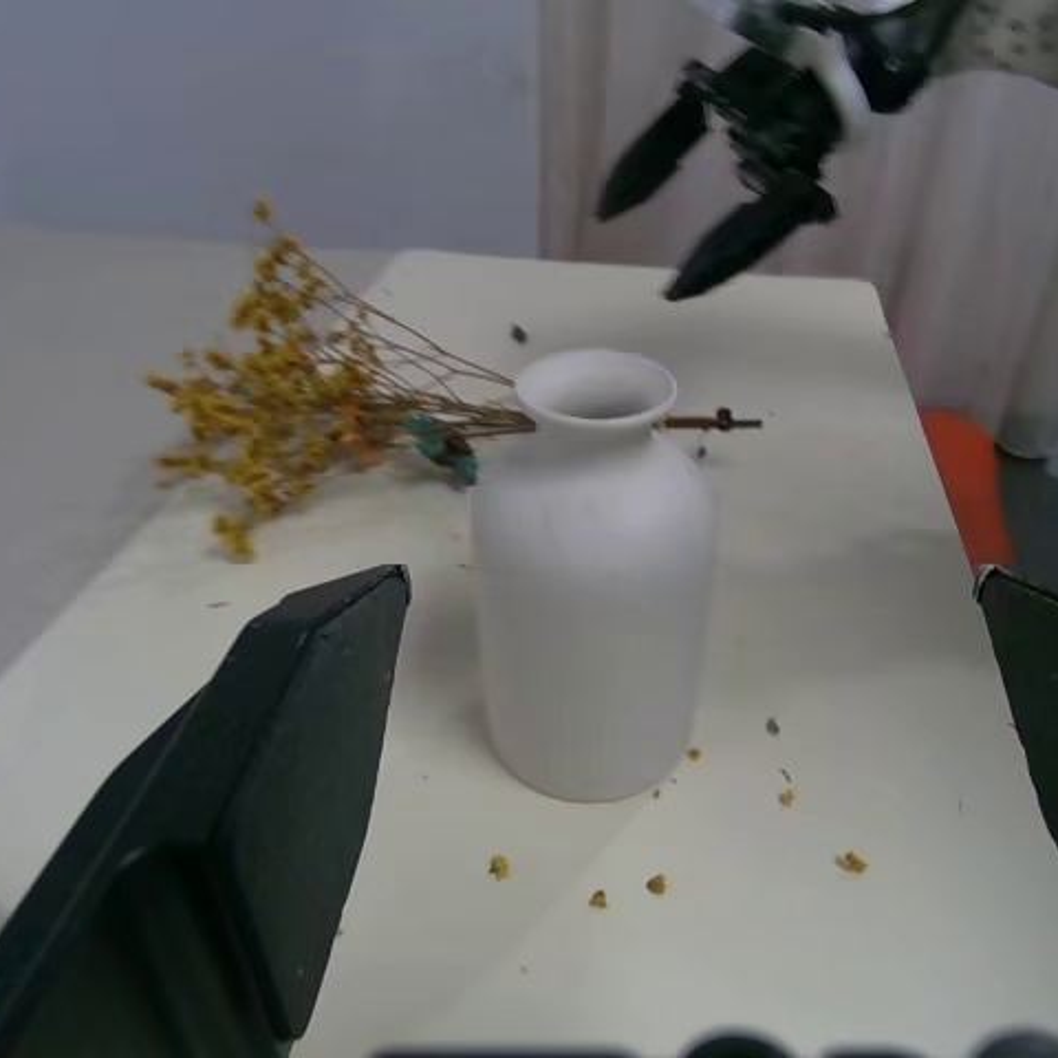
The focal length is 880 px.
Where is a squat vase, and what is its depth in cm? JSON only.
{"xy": [589, 587], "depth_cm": 23.9}
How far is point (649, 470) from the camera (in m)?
0.241
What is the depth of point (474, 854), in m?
0.270
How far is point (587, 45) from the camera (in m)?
1.329
